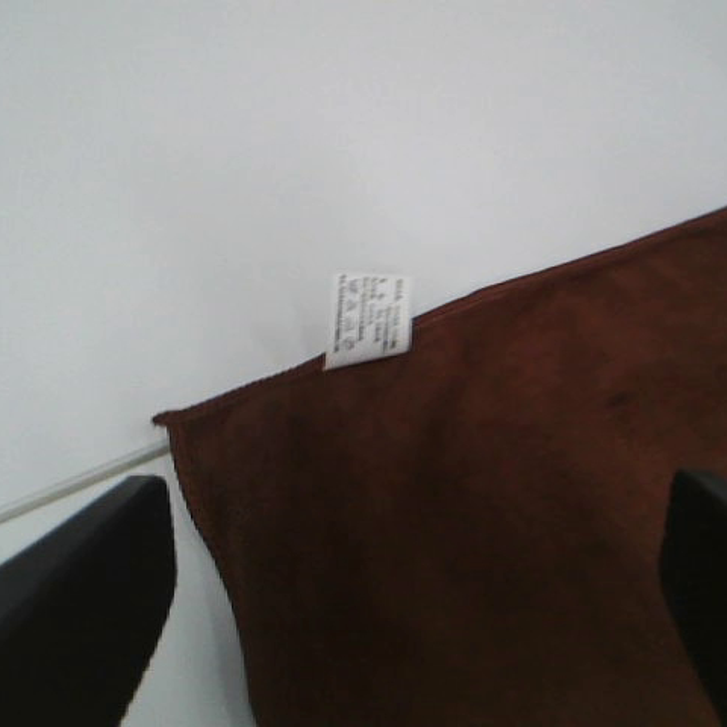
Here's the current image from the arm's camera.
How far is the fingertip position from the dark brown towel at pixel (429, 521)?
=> 0.108 m
